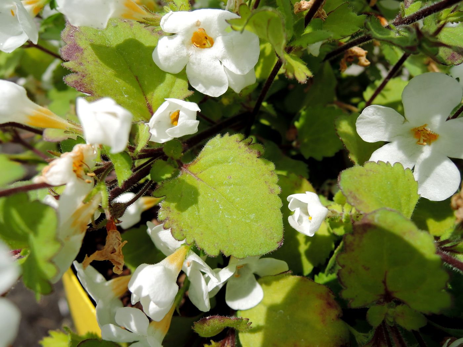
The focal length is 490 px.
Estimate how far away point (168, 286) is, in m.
0.08
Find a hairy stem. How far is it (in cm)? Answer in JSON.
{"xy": [388, 78], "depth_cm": 10.3}
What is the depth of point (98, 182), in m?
0.07
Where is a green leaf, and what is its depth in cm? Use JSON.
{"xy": [121, 66], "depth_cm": 8.7}
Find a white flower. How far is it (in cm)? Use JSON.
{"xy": [207, 50], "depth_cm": 8.2}
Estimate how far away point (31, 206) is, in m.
0.07
